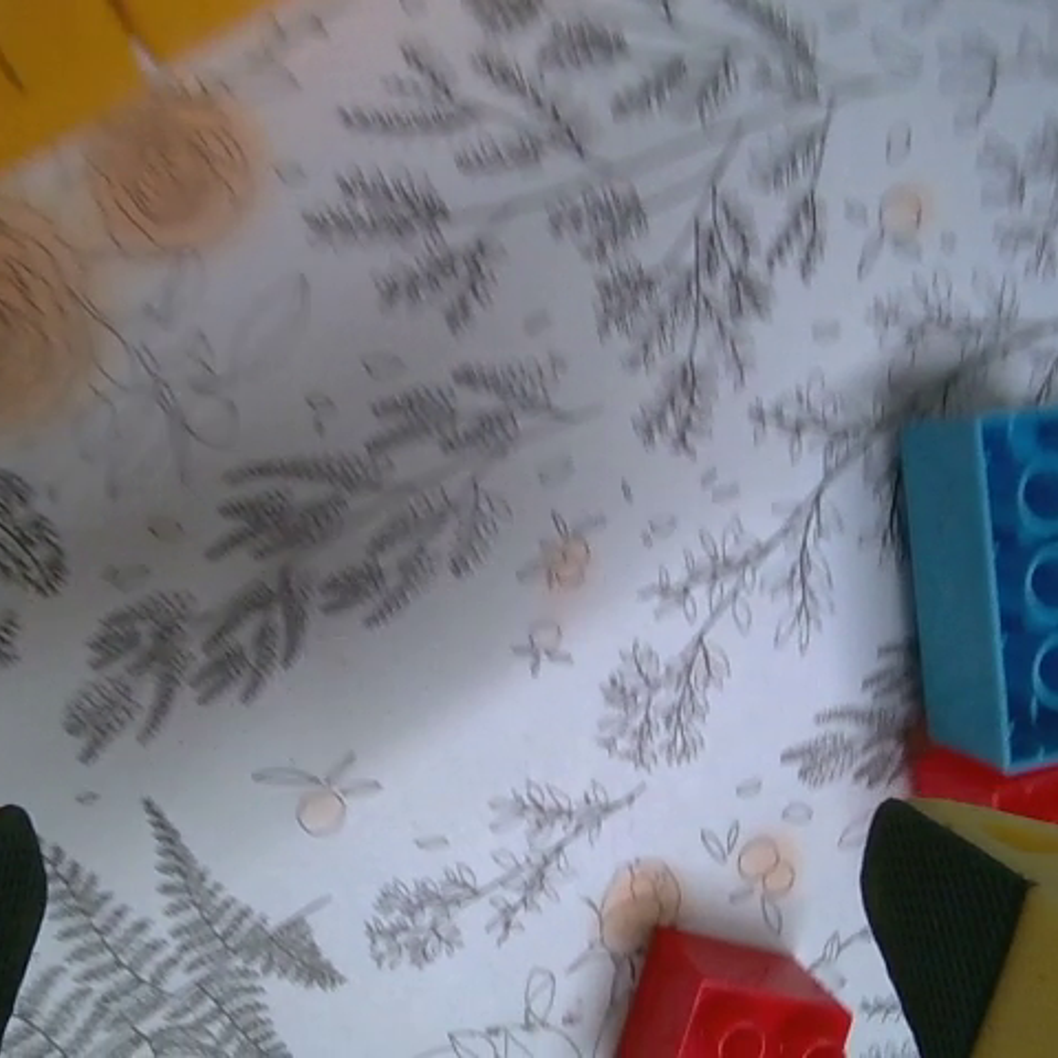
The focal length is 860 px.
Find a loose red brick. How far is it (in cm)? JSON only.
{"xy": [737, 1003], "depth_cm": 15.1}
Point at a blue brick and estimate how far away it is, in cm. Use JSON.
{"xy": [1023, 596], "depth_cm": 15.2}
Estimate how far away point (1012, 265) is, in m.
0.173
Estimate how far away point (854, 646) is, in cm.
17.1
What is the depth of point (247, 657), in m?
0.153
